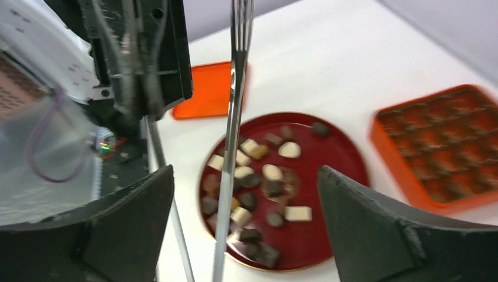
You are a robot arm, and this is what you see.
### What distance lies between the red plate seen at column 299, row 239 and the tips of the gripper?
29.9cm.

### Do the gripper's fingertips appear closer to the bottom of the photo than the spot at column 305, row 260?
No.

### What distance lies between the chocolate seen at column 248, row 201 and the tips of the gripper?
30.5cm.

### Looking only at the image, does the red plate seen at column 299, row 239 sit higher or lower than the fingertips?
Lower.

